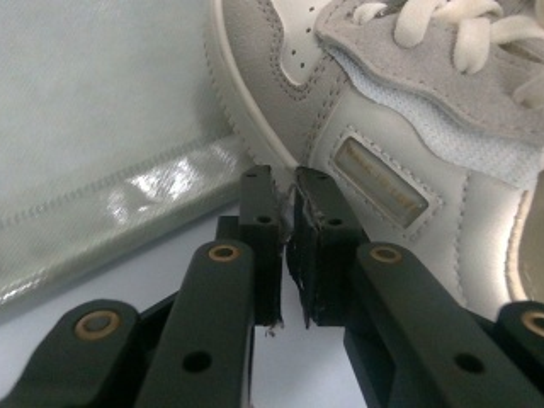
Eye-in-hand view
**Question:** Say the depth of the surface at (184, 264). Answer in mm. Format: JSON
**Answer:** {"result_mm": 123}

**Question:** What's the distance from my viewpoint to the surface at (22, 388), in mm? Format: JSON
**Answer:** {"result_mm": 48}

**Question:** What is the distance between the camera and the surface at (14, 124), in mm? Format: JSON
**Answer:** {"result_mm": 123}

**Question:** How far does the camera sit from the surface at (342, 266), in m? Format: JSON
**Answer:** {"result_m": 0.082}

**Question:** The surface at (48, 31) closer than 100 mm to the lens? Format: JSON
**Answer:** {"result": false}

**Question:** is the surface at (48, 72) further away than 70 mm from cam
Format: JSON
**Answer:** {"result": true}

